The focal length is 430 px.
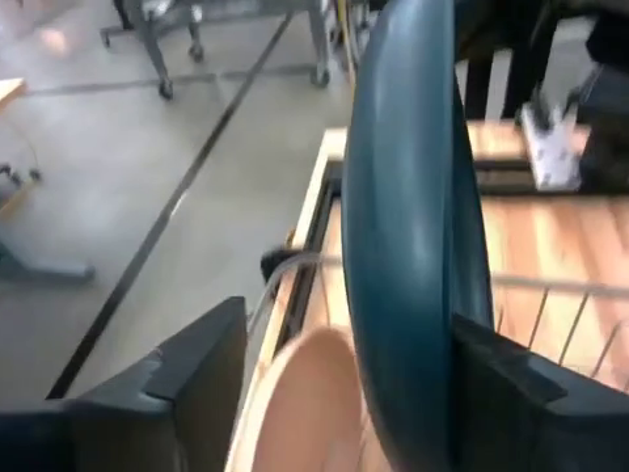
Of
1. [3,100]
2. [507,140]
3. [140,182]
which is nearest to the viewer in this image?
[507,140]

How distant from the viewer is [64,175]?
8.172 ft

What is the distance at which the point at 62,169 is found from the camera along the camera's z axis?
2.543m

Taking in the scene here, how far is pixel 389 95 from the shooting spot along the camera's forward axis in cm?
8.5

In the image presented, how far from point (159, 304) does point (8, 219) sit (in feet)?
4.322

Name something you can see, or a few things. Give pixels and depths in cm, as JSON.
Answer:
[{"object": "salmon-pink plate", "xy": [305, 399], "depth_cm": 33.7}]

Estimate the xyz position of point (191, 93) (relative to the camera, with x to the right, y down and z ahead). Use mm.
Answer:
(-866, -1002, 2946)

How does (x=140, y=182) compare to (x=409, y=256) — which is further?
(x=140, y=182)

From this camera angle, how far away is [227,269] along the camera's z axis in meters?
1.742

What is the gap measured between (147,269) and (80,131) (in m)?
1.607

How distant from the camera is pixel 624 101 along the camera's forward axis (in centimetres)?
47.7

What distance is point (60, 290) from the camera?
1824 mm

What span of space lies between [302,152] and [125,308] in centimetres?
115.2

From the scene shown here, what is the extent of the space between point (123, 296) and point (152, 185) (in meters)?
0.749

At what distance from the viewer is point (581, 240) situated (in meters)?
0.535

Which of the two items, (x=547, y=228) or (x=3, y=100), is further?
(x=3, y=100)

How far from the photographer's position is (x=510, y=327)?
47.2 centimetres

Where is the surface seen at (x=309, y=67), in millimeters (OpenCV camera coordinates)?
(-35, -1139, 2879)
